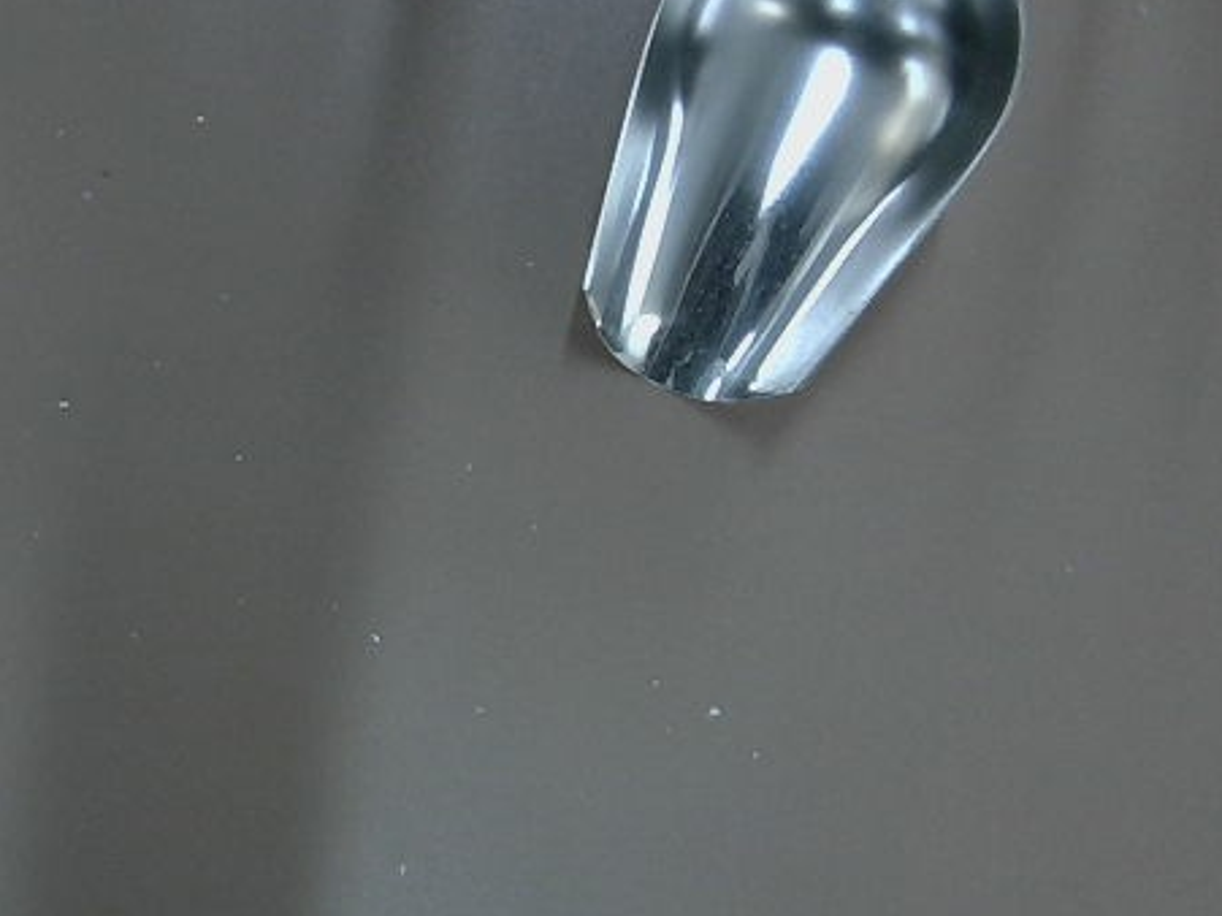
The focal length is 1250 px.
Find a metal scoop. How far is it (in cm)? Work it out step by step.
Location: (827, 71)
Edge pixels: (647, 42), (981, 154)
Apparent span = sqrt((981 - 647)**2 + (154 - 42)**2) = 352 px
Physical span ~ 9.5 cm
Distance = focal length * physical span / apparent span = 1250 * 9.5 / 352 = 33.7 cm
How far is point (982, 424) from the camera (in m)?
0.371
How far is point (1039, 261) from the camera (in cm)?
37.1
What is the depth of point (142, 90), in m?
0.380
